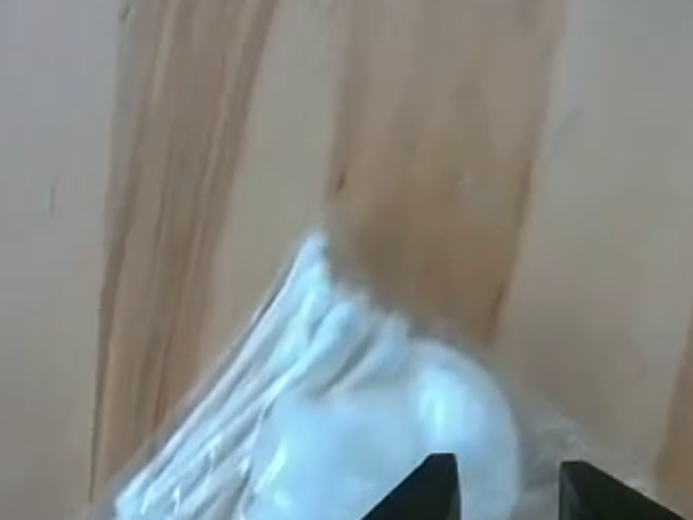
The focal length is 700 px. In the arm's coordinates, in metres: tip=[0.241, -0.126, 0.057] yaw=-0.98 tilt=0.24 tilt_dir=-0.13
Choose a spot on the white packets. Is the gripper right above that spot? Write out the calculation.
White packets: pixel (422, 436)
Where the gripper would land: (468, 428)
Error right in the picture ≈ -0.010 m
Error up in the picture ≈ -0.002 m
Picture right, in the arm's axes = (cos(yaw), sin(yaw)) = (cos(-0.98), sin(-0.98)) = (0.557, -0.830)
Picture up, in the arm's axes = (-sin(yaw), cos(yaw)) = (0.830, 0.557)
Move = error right * picture right + error up * picture up = -0.010 * (0.557, -0.830) + (-0.002) * (0.830, 0.557) = (-0.007, 0.007) m
Goal = tip + move = (0.241, -0.126) + (-0.007, 0.007) = (0.234, -0.119) m
Distance to move = sqrt((-0.007)^2 + 0.007^2) = 0.010 m
Lined up (within 0.02 m)? 0.010 < 0.02, so yes
